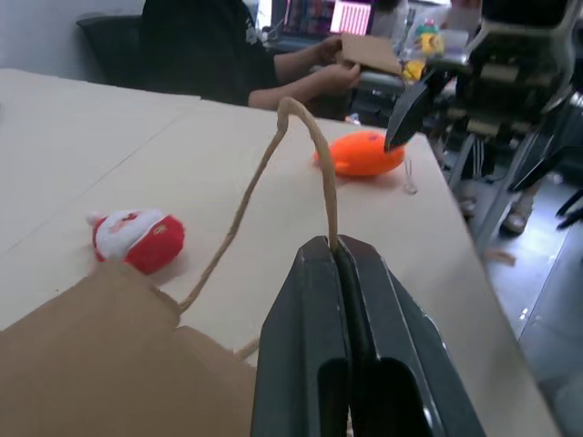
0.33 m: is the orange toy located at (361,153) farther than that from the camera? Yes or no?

yes

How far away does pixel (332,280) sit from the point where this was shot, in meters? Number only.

0.071

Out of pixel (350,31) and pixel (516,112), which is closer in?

pixel (516,112)

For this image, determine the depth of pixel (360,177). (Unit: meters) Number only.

0.483

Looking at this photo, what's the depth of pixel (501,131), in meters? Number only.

0.217

